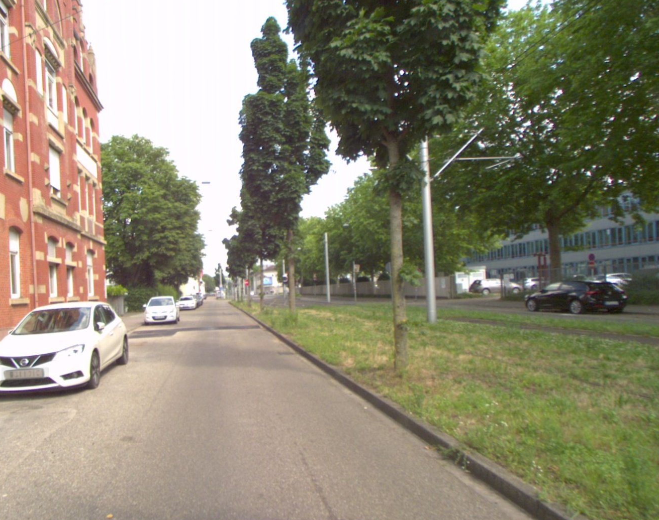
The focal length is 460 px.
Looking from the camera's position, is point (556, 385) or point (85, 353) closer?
point (85, 353)

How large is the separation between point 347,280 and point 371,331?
199 ft

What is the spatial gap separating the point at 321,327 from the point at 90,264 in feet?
43.0

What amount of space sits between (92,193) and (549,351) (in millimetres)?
21658

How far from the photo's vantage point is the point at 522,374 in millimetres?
8366

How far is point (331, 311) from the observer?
27521 mm

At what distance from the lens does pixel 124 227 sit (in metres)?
39.2

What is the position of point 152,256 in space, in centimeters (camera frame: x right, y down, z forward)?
(-1648, -44, 3981)

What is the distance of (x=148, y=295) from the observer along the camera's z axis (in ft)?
133

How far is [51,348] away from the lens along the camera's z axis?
6491 mm

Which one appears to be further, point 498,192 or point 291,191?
point 498,192

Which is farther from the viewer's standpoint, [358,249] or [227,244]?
[358,249]

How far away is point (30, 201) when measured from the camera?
1429 centimetres

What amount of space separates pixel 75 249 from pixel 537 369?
17921mm

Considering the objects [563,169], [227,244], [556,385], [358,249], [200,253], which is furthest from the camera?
[200,253]

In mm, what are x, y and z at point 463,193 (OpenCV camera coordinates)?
(7715, -4017, 31765)

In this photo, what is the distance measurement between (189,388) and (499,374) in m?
5.15

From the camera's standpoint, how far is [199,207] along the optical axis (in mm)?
44074

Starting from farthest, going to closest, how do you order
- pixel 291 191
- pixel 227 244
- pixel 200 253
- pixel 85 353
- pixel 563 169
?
pixel 200 253 > pixel 227 244 > pixel 563 169 > pixel 291 191 > pixel 85 353

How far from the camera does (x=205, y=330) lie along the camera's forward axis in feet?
62.8

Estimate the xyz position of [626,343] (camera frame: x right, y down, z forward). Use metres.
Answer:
(6.43, 1.97, 12.17)

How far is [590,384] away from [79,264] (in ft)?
62.3

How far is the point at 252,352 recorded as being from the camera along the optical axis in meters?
12.3
